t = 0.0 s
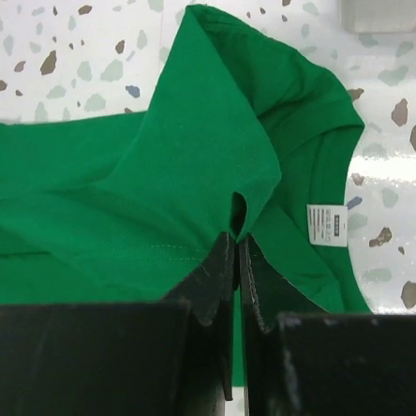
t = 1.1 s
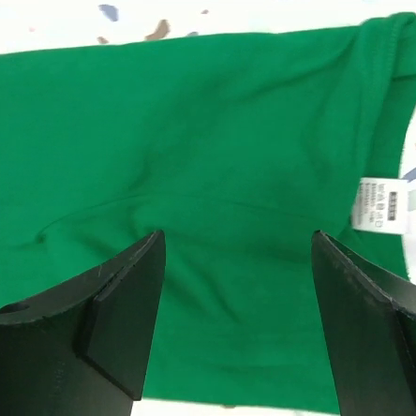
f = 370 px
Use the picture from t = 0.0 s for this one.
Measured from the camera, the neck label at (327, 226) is 28.3cm away.
